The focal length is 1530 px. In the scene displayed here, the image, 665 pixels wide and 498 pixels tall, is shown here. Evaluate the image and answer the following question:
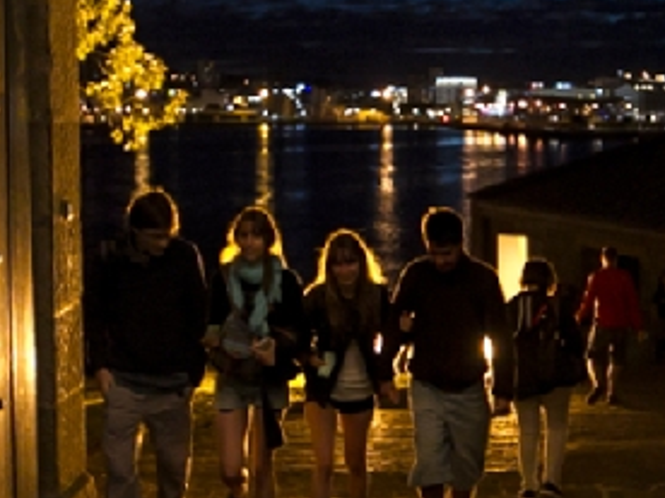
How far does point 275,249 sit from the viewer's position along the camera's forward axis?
6.58 meters

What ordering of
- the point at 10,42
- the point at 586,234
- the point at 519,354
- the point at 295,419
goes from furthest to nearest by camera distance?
the point at 586,234 > the point at 295,419 > the point at 519,354 > the point at 10,42

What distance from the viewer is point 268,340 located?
20.8ft

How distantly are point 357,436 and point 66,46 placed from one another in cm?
213

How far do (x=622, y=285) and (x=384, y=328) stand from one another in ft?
22.3

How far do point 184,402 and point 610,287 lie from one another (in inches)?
289

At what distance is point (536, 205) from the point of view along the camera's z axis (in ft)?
80.7

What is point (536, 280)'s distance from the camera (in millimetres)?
8168

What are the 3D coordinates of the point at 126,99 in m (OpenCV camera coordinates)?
(-1.99, -1.44, 14.70)

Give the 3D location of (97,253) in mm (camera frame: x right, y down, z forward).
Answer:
(-926, 19, 6011)

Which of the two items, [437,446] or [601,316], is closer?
[437,446]

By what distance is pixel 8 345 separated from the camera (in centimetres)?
590

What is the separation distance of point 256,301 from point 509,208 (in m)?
19.1

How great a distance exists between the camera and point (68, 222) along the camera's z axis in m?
6.68

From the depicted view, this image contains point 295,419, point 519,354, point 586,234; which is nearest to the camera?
point 519,354

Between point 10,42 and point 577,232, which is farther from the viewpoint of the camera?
point 577,232

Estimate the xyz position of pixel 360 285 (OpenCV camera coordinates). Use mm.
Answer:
(118, 155, 6630)

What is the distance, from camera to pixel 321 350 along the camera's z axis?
6.59 meters

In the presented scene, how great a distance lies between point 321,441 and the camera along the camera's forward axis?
675 centimetres

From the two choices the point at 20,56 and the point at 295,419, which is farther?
the point at 295,419

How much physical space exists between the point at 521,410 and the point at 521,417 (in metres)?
0.04

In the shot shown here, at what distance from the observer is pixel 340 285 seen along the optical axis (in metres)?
6.63

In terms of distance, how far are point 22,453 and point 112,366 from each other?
49 centimetres
